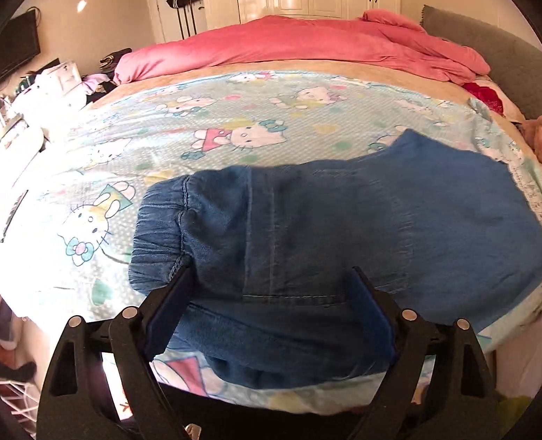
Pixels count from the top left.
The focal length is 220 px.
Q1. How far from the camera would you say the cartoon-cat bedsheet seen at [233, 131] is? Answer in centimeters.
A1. Roughly 26.2 centimeters

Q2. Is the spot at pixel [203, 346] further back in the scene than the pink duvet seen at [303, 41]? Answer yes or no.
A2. No

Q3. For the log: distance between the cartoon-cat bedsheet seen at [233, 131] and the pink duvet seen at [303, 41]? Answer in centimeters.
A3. Roughly 57.2 centimeters

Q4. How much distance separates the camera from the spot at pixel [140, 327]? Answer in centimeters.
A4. Roughly 6.1 centimeters

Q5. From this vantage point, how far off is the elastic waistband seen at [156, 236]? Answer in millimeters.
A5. Roughly 109 millimeters

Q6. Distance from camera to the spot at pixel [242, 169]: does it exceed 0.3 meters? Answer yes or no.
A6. No

